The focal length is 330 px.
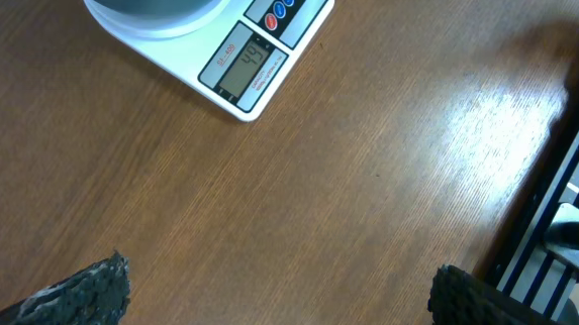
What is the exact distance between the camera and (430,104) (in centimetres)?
32.5

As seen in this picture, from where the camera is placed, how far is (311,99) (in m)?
0.317

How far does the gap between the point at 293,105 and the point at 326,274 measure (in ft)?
0.524

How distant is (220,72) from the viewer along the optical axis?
29.3cm

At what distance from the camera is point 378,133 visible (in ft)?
1.041

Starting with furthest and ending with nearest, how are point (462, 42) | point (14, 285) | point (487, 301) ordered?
point (462, 42) > point (14, 285) > point (487, 301)

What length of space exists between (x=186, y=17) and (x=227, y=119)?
9.3 cm

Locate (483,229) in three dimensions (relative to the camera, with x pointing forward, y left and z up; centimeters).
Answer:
(31.4, -18.6, -6.4)

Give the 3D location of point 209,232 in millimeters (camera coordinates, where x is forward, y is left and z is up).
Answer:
(295, 72, -63)

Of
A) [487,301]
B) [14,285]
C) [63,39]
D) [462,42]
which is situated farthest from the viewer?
[462,42]

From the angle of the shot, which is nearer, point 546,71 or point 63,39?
point 63,39

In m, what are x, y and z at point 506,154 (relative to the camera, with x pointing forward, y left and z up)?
(0.324, -0.215, 0.008)

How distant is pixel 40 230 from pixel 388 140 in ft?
1.073

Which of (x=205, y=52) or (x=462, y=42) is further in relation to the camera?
(x=462, y=42)

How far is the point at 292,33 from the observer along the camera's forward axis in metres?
0.306

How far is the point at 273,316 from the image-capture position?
0.951ft

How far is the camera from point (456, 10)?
34.0 cm

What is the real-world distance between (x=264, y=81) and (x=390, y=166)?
143 mm

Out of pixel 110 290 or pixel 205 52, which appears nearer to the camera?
pixel 110 290

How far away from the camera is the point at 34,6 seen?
12.15 inches

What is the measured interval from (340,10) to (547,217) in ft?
0.908

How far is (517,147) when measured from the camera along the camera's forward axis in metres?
0.326
